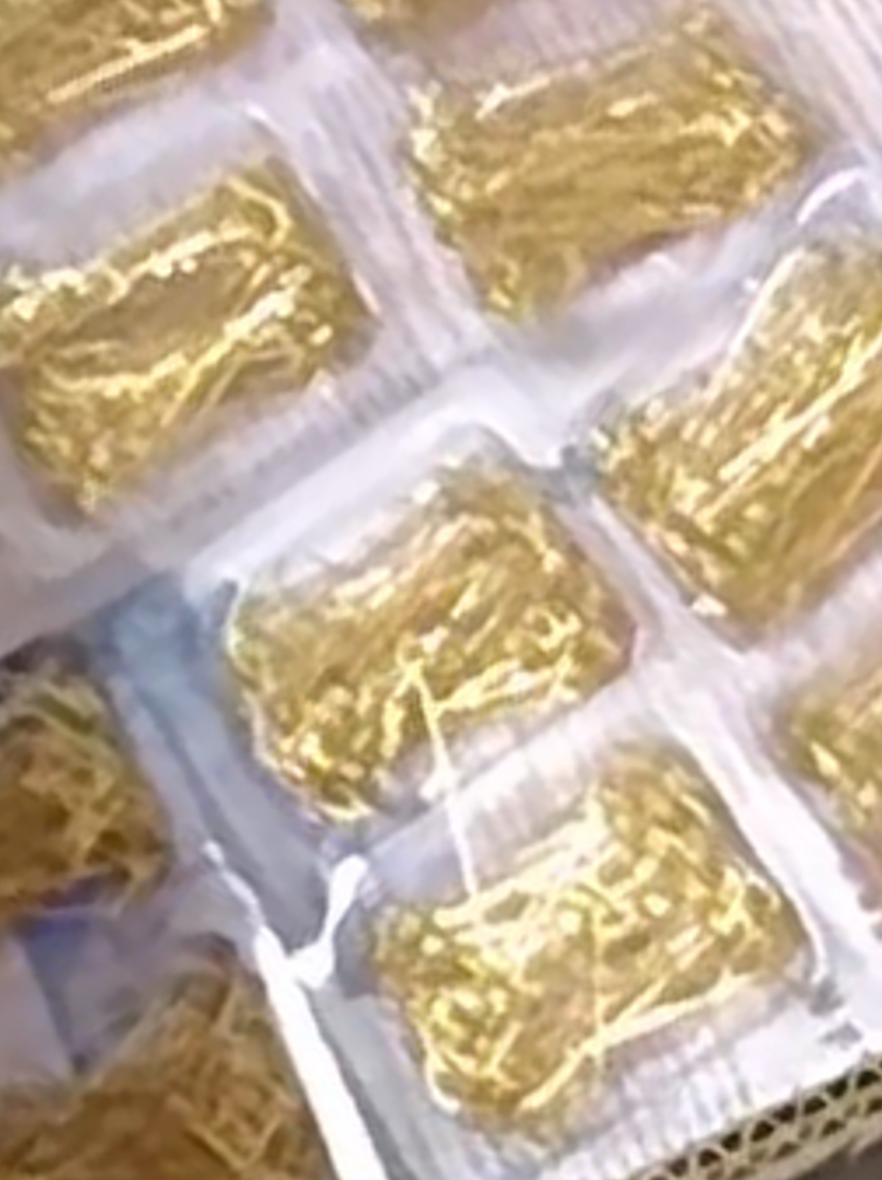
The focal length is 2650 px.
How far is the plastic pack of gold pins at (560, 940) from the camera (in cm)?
48.5
